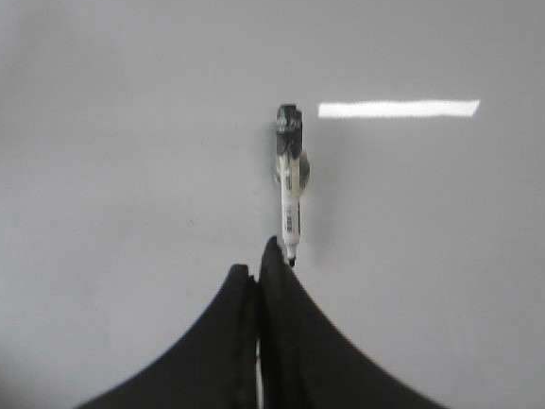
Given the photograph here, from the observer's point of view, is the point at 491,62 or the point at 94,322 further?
the point at 94,322

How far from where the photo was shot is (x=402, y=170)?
388 millimetres

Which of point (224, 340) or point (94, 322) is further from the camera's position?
point (94, 322)

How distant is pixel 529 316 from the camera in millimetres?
407

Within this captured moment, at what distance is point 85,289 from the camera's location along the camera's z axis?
1.350 ft

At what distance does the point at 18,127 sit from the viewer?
387 millimetres

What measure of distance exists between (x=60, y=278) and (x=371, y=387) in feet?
1.31

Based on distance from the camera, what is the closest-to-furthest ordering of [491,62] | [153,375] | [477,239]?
[153,375] → [491,62] → [477,239]

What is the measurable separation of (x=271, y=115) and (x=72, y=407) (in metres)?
0.32

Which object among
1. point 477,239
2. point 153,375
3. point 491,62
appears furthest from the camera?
point 477,239

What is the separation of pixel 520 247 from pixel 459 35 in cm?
18.2

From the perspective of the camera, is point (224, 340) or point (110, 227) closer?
point (224, 340)

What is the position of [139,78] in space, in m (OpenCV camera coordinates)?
(-0.110, -0.104, 0.379)

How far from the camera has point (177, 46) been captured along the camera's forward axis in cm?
37.4

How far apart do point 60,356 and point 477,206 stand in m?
0.39

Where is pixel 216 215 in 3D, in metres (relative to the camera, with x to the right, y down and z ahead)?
(-0.048, 0.010, 0.398)

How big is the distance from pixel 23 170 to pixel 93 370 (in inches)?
7.47

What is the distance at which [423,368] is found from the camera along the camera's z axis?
0.42 meters

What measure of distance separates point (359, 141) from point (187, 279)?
0.19m

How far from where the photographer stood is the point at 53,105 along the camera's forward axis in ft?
1.26

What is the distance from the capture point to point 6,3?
370 millimetres

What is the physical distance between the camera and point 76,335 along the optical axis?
1.378ft

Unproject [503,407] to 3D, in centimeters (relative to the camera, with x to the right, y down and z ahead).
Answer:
(20.5, 17.9, 42.3)
